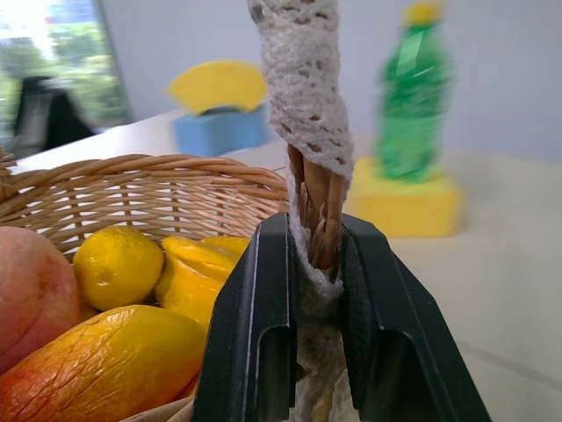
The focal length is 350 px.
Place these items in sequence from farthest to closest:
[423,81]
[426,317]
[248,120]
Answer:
[248,120] > [423,81] > [426,317]

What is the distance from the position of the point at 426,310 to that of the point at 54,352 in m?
0.131

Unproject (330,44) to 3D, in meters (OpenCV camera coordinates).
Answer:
(0.011, -0.033, 0.068)

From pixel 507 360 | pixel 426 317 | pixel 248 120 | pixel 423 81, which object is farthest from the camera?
pixel 248 120

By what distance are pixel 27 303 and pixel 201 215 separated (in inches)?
4.63

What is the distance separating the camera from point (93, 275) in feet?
0.653

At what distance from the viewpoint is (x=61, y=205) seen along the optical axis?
22.9 cm

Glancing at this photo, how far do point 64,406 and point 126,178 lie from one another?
0.157 meters

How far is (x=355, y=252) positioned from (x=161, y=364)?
100mm

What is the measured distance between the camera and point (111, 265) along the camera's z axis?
0.200 meters

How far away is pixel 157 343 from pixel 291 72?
11.3 cm

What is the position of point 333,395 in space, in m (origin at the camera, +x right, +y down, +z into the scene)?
(0.014, 0.046, 0.085)

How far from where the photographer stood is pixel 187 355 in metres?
0.140

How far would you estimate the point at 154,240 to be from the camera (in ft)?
0.833

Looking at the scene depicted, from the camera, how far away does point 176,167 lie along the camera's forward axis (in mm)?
238

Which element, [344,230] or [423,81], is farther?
[423,81]

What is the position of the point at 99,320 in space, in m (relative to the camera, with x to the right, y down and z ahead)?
(-0.070, 0.044, 0.137)

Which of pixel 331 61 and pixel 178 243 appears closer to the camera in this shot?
pixel 331 61

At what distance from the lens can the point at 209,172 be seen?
9.41 inches

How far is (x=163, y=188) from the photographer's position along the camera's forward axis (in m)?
0.246

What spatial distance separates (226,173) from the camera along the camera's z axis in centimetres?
23.7

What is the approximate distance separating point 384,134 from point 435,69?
0.225 feet

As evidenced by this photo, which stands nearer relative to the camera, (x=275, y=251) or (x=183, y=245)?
(x=275, y=251)
